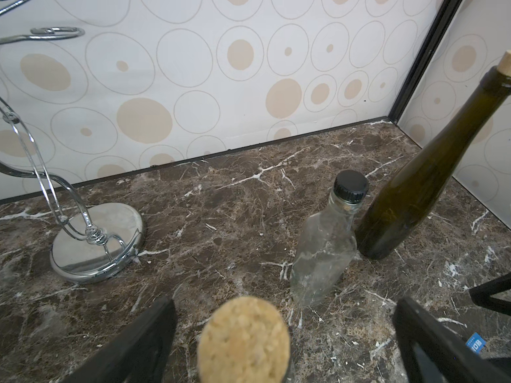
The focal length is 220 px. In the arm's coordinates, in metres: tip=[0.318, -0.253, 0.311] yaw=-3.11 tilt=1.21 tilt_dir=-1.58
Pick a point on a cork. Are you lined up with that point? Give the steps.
Cork: at (244, 341)
Going straight down, the gripper lands at: (262, 372)
Gap right in the image: about -0.014 m
Gap up in the image: about -0.017 m, ignoring height (the point only appears above the landing spot because of the viewpoint)
Image right, in the arm's axes = (cos(yaw), sin(yaw)) = (cos(-3.11), sin(-3.11)) = (-1.000, -0.032)
Image up, in the arm's axes = (-sin(yaw), cos(yaw)) = (0.032, -1.000)
Move = gap right * image right + gap up * image up = -0.014 * (-1.000, -0.032) + (-0.017) * (0.032, -1.000) = (0.013, 0.017) m
New position = tip + move = (0.318, -0.253) + (0.013, 0.017) = (0.331, -0.236) m
Distance to move = sqrt(0.013^2 + 0.017^2) = 0.021 m
Lined up (within 0.02 m)? 0.021 >= 0.02, so no
